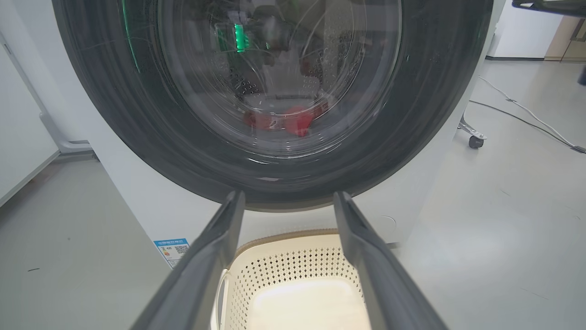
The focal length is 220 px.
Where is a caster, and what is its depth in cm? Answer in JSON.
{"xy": [474, 140], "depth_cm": 95.6}
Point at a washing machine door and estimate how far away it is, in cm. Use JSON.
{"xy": [114, 118], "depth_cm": 26.2}
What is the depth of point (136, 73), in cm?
26.0
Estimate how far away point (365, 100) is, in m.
0.34
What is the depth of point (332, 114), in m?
0.38
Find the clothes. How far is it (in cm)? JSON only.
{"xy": [295, 121], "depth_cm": 39.6}
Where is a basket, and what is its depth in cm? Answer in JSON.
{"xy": [293, 268], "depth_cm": 48.3}
